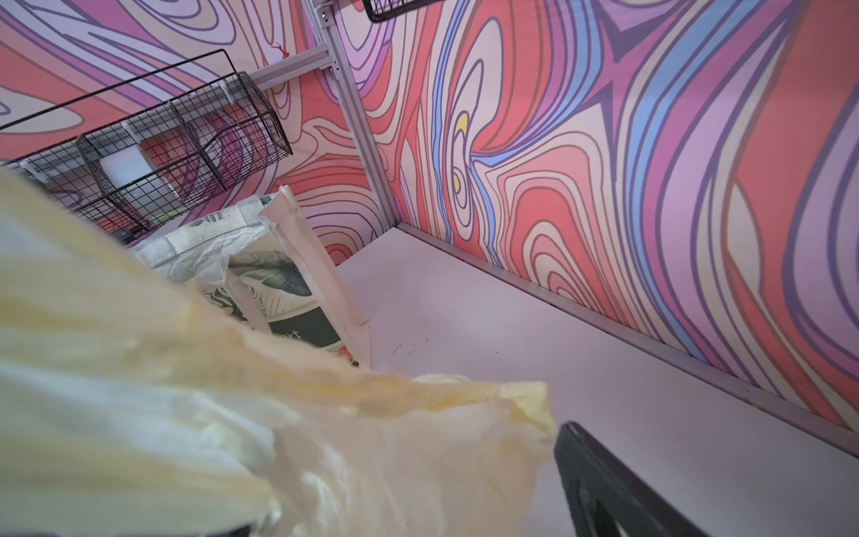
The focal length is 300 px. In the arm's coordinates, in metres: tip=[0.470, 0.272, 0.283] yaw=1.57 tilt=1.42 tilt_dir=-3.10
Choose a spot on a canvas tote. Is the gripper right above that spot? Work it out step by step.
Canvas tote: pixel (274, 274)
Where the gripper would land: below the image
Error right in the image ≈ -0.175 m
Error up in the image ≈ 0.227 m
Image right, in the arm's axes = (cos(yaw), sin(yaw)) = (cos(1.57), sin(1.57)) = (0.001, 1.000)
Image up, in the arm's axes = (-sin(yaw), cos(yaw)) = (-1.000, 0.001)
Move = error right × image right + error up × image up = -0.175 × (0.001, 1.000) + 0.227 × (-1.000, 0.001) = (-0.227, -0.175) m
Target = tip + move = (0.470, 0.272) + (-0.227, -0.175) = (0.243, 0.097) m
Distance to move = √((-0.227)² + (-0.175)²) = 0.287 m
Lined up (within 0.02 m)? 0.287 ≥ 0.02, so no
